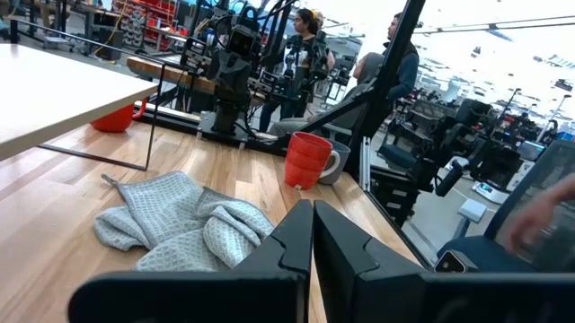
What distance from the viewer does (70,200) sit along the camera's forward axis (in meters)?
0.36

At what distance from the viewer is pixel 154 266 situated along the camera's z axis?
0.954ft

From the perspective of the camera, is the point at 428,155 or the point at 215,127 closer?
the point at 215,127

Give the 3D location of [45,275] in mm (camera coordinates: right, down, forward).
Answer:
(-218, 100, 257)

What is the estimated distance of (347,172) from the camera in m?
0.80

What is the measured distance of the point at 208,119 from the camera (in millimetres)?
755

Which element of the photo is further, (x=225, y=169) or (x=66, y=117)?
(x=225, y=169)

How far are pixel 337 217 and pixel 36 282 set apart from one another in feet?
0.97

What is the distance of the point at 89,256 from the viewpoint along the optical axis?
0.29 meters

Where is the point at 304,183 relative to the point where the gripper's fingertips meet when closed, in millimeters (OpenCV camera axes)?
(20, 21, 486)

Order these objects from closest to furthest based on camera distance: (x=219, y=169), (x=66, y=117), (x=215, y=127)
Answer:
(x=66, y=117)
(x=219, y=169)
(x=215, y=127)

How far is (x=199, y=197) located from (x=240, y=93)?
36.0cm

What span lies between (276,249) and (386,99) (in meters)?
0.77

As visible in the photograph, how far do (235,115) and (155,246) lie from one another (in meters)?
0.46

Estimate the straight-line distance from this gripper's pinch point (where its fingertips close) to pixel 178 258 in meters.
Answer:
0.24

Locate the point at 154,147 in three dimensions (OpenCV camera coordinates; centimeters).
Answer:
(-27.0, -3.3, 57.8)

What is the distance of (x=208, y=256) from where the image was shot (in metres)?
0.32

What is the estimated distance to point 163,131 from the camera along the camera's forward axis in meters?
0.68

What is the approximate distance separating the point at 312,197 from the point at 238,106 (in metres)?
0.30

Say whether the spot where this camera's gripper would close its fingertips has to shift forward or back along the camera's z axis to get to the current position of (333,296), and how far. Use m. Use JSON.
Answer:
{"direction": "back", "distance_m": 0.034}

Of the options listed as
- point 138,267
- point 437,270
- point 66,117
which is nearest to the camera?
point 66,117

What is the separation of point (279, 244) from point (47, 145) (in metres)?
0.55

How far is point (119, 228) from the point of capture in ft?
1.09

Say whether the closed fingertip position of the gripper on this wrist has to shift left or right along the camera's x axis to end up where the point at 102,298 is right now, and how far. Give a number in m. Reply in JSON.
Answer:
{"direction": "left", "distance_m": 0.033}

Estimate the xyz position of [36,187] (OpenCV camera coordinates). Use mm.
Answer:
(-320, 29, 364)

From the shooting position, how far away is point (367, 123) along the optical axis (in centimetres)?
78.3
